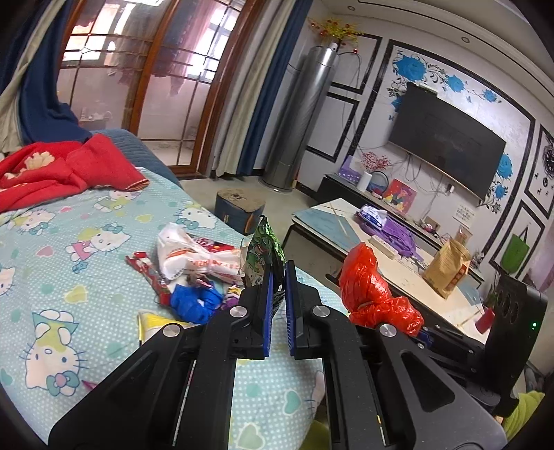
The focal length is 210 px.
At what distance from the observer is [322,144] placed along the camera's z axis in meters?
2.39

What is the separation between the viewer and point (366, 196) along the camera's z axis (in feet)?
6.17

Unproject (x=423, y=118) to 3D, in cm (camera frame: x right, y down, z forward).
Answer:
(148.1, -102.8, 159.7)

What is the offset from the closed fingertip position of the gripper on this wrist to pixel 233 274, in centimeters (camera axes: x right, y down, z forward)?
(-6.1, 4.1, 15.7)

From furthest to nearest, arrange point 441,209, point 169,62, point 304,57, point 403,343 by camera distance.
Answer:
point 304,57
point 441,209
point 169,62
point 403,343

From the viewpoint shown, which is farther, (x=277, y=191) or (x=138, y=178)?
(x=277, y=191)

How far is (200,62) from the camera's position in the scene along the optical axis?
4.753ft

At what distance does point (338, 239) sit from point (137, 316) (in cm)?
83.4

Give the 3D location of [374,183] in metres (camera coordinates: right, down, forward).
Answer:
(1.055, -0.396, 2.113)

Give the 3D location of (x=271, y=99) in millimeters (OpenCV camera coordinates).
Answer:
(-52, -1224, 1912)

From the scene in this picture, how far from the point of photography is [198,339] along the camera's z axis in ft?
0.21

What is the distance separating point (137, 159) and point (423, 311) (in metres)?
1.40

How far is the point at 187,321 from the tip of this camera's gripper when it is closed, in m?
0.16

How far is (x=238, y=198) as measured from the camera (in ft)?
4.50

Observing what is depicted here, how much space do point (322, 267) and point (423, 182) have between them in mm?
1688

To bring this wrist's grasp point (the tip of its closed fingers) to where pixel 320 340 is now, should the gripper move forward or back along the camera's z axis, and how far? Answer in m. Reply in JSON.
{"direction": "back", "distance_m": 0.064}

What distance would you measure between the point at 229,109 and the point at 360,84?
1509 mm

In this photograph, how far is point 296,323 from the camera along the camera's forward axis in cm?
7.4

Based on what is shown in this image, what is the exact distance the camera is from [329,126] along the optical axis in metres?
2.29

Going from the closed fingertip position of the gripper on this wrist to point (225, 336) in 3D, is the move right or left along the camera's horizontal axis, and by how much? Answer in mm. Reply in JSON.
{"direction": "left", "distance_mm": 17}

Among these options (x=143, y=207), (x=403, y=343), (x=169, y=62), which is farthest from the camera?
(x=169, y=62)

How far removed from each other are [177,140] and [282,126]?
1.15 m

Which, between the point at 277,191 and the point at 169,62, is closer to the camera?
the point at 169,62

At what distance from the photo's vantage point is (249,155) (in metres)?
2.16

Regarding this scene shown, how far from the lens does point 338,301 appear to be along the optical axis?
0.36 meters

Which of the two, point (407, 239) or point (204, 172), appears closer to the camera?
point (407, 239)

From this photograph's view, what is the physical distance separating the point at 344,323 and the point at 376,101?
2536 millimetres
